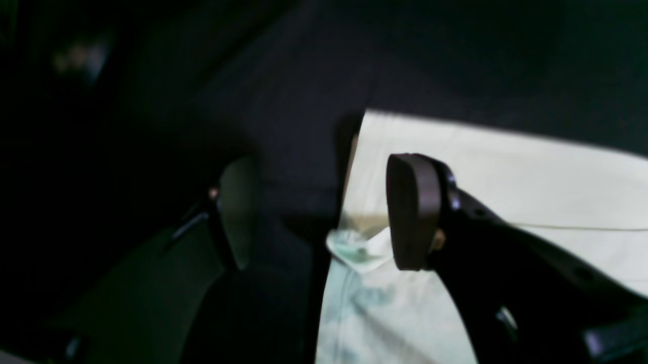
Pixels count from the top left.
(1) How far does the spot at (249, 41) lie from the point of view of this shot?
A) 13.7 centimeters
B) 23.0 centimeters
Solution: B
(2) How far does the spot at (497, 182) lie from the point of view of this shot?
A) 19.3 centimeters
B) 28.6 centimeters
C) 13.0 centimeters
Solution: A
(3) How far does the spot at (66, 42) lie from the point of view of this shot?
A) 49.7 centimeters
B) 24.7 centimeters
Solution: B
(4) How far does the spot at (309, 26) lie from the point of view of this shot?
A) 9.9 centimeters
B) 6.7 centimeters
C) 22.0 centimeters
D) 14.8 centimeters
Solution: C
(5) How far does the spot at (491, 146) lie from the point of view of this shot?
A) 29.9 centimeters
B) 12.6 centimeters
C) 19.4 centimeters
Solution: C
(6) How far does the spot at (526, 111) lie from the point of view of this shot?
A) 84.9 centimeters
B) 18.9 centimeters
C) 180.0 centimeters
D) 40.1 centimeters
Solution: B
